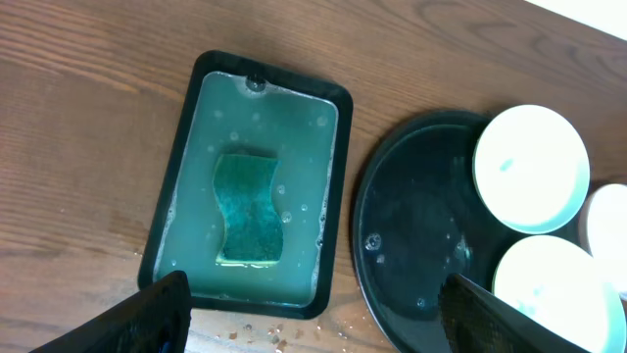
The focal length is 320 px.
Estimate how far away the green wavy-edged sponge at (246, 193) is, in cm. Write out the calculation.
Physical size ≈ 11.7 cm
Opposite edges: (244, 155), (251, 261)
Apparent size = √((251 - 244)² + (261 - 155)²) = 106 px
Depth = focal length × physical size / apparent size = 320 × 11.7 / 106 = 35.3 cm
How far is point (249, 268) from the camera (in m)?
0.353
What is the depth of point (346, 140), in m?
0.410
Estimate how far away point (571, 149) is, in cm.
50.3
